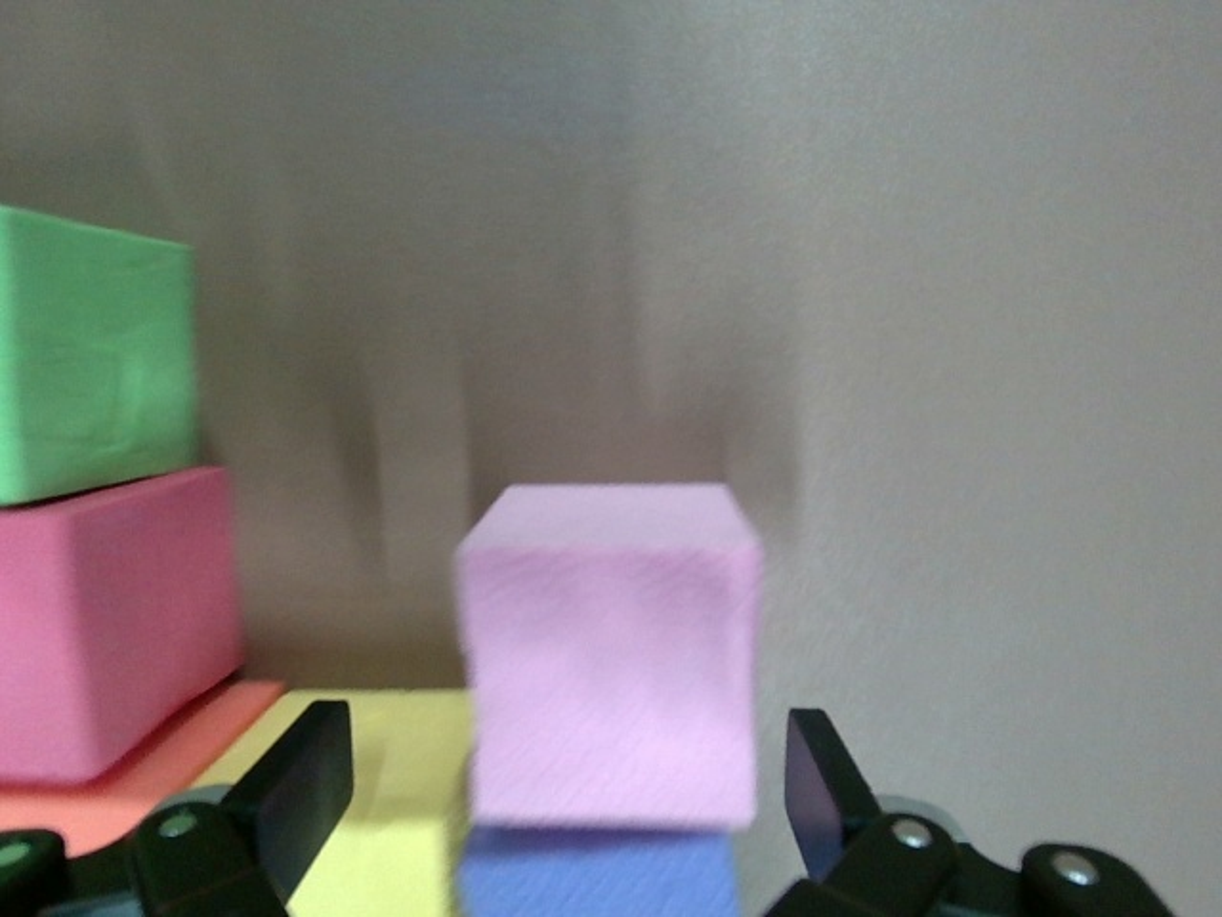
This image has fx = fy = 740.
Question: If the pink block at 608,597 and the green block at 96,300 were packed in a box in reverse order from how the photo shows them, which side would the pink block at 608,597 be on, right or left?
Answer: left

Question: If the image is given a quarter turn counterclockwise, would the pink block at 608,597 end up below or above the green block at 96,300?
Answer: above

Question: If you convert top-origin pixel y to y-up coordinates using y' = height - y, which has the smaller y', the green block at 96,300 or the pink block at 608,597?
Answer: the pink block

